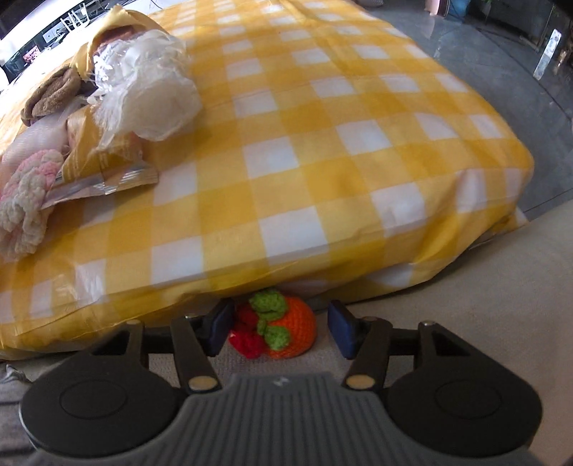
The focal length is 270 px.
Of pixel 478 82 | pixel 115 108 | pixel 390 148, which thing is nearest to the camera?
pixel 115 108

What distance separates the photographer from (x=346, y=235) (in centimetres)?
14.0

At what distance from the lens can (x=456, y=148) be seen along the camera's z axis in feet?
0.514

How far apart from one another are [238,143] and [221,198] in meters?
0.042

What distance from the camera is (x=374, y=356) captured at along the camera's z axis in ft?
0.223

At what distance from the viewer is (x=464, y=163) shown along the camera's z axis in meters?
0.152

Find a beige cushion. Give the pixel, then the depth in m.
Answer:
(466, 286), 0.170 m

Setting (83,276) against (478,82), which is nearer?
(83,276)

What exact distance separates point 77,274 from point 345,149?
0.196m

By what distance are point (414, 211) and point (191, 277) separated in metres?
0.131

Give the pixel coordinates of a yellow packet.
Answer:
(104, 161)

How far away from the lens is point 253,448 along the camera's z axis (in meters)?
0.039

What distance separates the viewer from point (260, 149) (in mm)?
165

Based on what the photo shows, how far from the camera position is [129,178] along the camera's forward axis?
0.154 metres

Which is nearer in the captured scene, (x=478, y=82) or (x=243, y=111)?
(x=243, y=111)

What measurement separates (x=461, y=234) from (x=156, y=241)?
7.77 inches

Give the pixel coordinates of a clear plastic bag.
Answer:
(158,79)

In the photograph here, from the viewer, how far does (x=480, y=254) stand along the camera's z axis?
0.595 feet

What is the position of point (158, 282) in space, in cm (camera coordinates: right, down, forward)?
(-6.9, 2.3, 13.7)

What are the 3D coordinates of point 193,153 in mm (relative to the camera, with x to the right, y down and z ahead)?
(-61, -60, 169)
